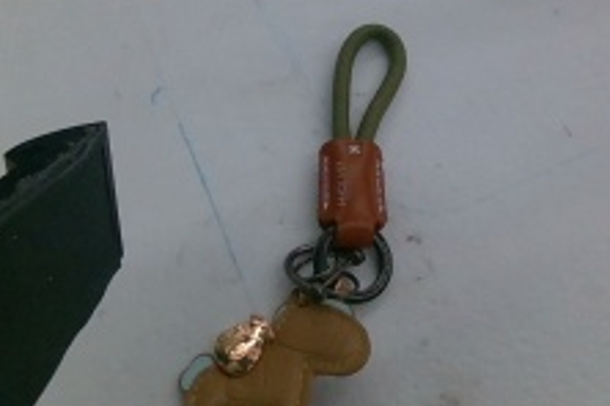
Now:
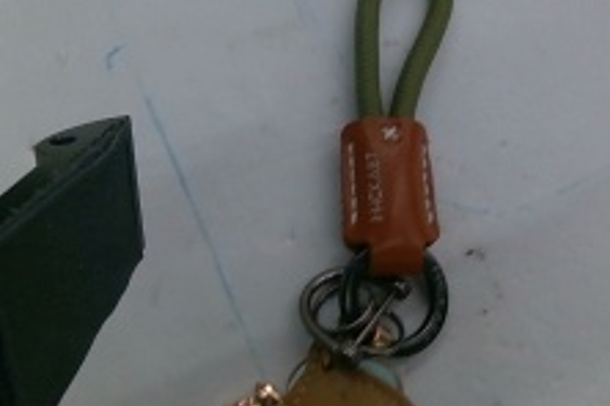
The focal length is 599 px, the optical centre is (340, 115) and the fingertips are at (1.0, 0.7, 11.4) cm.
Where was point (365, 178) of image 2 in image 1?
[335, 178]
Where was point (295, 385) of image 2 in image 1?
[278, 317]
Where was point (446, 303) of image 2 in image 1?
[391, 269]
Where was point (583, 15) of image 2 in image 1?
[502, 80]
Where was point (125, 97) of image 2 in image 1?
[164, 122]
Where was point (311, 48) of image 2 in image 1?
[301, 95]
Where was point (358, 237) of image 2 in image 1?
[328, 217]
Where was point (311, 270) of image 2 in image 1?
[294, 244]
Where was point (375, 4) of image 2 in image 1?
[348, 65]
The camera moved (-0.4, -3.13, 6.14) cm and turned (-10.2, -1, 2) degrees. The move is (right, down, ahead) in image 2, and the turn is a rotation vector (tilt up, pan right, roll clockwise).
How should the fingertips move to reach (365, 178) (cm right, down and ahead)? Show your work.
Match in image 1: (335, 178)
Lens distortion: small
Corrected for the turn = (335, 178) rotated by (10.2, 1, -2) degrees = (346, 71)
Shift in y = 71 − 178 = -107 px
Pixels from centre = 71 − 115 = -44 px
Depth = (focal length × move down − pixels from centre × move ahead) / shift = (599 × (-3.13) − (-44) × 6.14) / (-107) = (-1874.87 − (-270.16)) / (-107) = -1604.71 / (-107) = 15.0 cm
Right of the camera = (x − centre x) × depth / focal length = (365 − 340) × 15.0 / 599 = 0.6 cm
Down from the camera = (y − centre y) × depth / focal length = (178 − 115) × 15.0 / 599 = 1.6 cm
From the fingertips = (right, down, depth) − fingertips = (0.6, 1.6, 15.0) − (1.0, 0.7, 11.4) = (-0.4, 0.9, 3.6) cm
If I closed now, would that point be between the fingertips? no
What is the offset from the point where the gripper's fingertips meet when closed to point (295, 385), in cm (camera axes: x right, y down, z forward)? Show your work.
Match in image 1: (278, 317)
Lens distortion: small
Corrected for the turn = (278, 317) rotated by (10.2, 1, -2) degrees = (296, 205)
Shift in y = 205 − 385 = -180 px
Pixels from centre = 205 − 115 = 90 px
Depth = (focal length × move down − pixels from centre × move ahead) / shift = (599 × (-3.13) − 90 × 6.14) / (-180) = (-1874.87 − 552.6) / (-180) = -2427.47 / (-180) = 13.5 cm
Right of the camera = (x − centre x) × depth / focal length = (295 − 340) × 13.5 / 599 = -1.0 cm
Down from the camera = (y − centre y) × depth / focal length = (385 − 115) × 13.5 / 599 = 6.1 cm
From the fingertips = (right, down, depth) − fingertips = (-1.0, 6.1, 13.5) − (1.0, 0.7, 11.4) = (-2.0, 5.4, 2.1) cm
If I closed now, would that point be between the fingertips? no
